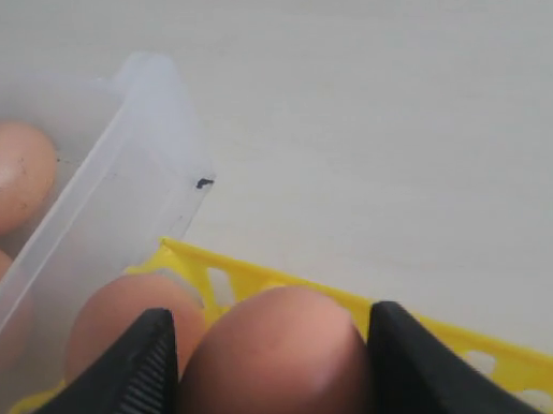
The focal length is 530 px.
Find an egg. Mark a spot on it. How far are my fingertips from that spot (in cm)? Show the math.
Where the fingertips would meet: at (270, 346), depth ~ 12.0 cm
Egg: at (276, 400), depth ~ 9.2 cm
Forward = object depth - fingertip depth = 9.2 - 12.0 = -2.8 cm
Right of the fingertips ~ 0.1 cm
Down from the fingertips ~ 0.1 cm
Distance = sqrt(forward**2 + right**2 + down**2) = sqrt((-2.8)**2 + 0.1**2 + 0.1**2) = 2.8 cm
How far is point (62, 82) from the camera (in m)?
0.215
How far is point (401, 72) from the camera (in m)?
0.278
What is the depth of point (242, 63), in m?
0.299
